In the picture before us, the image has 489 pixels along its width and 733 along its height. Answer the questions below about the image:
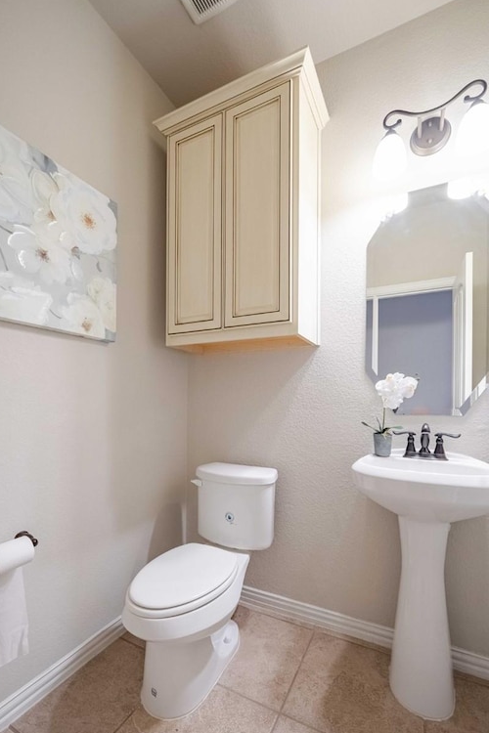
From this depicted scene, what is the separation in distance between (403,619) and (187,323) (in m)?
1.40

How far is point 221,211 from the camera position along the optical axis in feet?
4.73

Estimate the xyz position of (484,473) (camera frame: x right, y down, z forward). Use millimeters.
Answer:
(755, 345, 942)

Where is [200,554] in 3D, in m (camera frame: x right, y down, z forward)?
(-0.17, 0.74, 1.16)

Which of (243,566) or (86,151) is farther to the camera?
(86,151)

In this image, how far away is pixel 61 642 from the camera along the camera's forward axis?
3.49ft

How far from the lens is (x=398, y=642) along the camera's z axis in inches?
38.5

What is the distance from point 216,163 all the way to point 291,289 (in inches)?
26.2

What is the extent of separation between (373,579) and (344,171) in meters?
1.77

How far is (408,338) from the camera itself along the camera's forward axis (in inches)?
50.9

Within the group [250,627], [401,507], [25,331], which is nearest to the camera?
[401,507]

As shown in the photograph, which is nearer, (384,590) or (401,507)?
(401,507)

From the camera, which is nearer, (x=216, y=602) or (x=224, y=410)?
(x=216, y=602)

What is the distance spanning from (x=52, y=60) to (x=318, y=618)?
241 cm

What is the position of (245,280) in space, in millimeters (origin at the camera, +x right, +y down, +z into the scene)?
(10, -326, 1348)

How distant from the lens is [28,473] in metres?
1.04

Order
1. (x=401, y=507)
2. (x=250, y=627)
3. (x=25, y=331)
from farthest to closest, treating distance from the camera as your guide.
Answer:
(x=250, y=627), (x=25, y=331), (x=401, y=507)

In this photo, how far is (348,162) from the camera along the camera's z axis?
151cm

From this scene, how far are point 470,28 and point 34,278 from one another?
6.02ft

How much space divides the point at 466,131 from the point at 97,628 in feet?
7.73

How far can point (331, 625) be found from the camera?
1277 mm

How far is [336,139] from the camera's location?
5.09ft

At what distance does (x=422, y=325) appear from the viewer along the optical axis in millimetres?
1283
